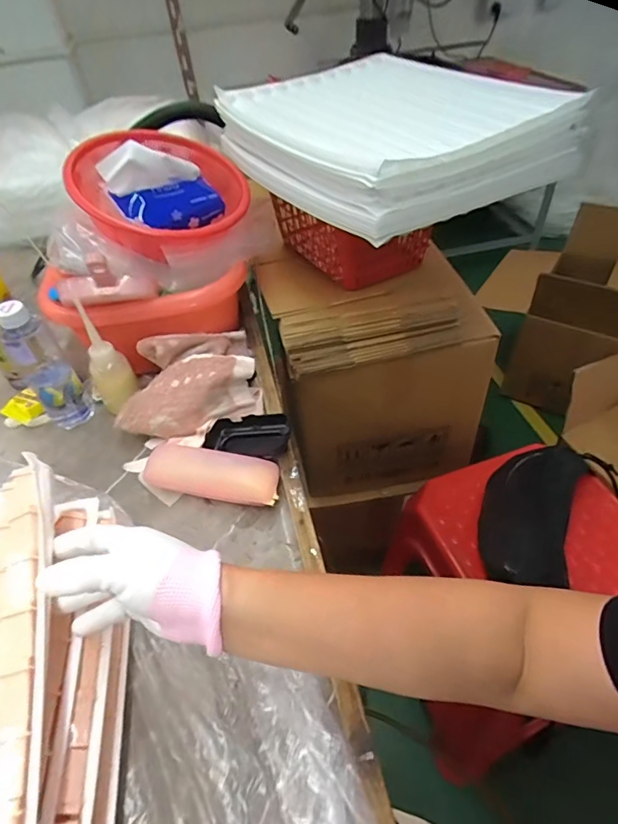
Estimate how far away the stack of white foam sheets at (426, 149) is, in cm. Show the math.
Edges: (240, 168), (593, 93)
Real span: about 46.4 cm
Span in pixels = sqrt((593 - 240)^2 + (168 - 93)^2) = 361 px
Focal length: about 460 px
Depth = focal length * real span / span in pixels = 460 * 46.4 / 361 = 59.1 cm
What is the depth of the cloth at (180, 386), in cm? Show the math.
Edges: (118, 413), (263, 412)
Real span: about 19.3 cm
Span in pixels = sqrt((263 - 118)^2 + (413 - 412)^2) = 145 px
Depth = focal length * real span / span in pixels = 460 * 19.3 / 145 = 61.2 cm
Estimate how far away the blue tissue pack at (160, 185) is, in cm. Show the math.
Edges: (96, 168), (224, 214)
Real span: about 18.2 cm
Span in pixels = sqrt((224 - 96)^2 + (214 - 168)^2) = 136 px
Depth = focal length * real span / span in pixels = 460 * 18.2 / 136 = 61.6 cm
